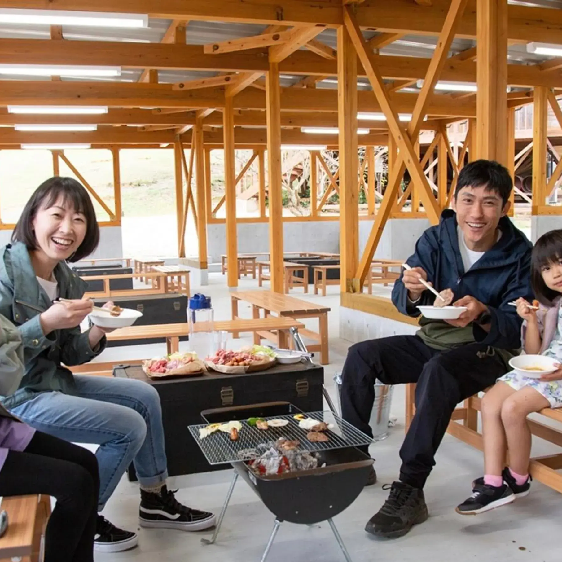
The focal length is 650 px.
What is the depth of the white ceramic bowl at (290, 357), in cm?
335.9
